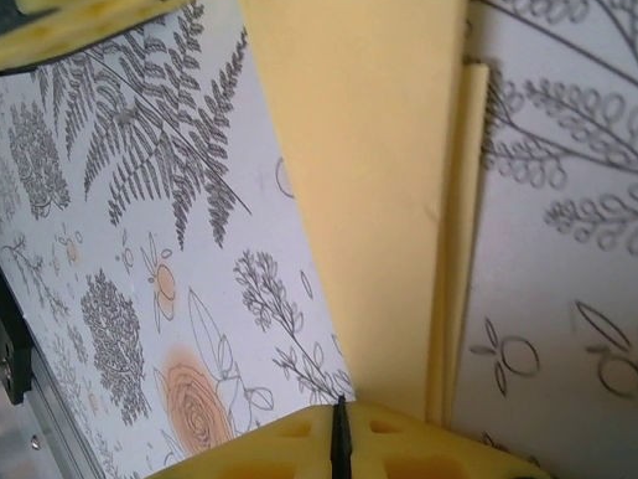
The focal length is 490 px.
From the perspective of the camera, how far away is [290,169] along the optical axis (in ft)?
0.299

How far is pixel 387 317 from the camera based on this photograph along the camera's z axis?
8.0 cm

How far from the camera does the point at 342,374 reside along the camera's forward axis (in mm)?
95

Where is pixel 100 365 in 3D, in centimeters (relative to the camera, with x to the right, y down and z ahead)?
(-9.1, 5.3, 20.4)

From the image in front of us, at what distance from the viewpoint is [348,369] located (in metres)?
0.090

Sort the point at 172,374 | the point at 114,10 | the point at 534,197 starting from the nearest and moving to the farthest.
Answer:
the point at 534,197, the point at 114,10, the point at 172,374

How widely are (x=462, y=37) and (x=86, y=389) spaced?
22.9 cm

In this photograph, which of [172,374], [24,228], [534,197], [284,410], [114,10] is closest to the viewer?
[534,197]

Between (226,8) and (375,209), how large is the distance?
0.055 meters

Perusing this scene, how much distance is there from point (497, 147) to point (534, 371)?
31mm

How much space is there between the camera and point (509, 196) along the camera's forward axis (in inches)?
2.52

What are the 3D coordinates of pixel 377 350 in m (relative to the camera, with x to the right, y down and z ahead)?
(0.010, 0.019, 0.084)

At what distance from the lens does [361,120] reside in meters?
0.076

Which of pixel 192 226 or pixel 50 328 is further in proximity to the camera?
pixel 50 328

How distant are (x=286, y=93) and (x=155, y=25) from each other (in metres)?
0.055

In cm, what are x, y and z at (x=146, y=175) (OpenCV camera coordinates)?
(-4.9, -1.8, 13.9)

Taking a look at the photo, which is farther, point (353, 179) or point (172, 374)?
point (172, 374)

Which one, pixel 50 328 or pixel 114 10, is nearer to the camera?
pixel 114 10

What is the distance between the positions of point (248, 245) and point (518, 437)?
0.218ft

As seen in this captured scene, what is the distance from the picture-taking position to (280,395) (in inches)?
4.42

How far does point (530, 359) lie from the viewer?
0.217ft

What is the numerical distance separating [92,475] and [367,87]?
0.262 metres

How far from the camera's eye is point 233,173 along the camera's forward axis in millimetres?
109
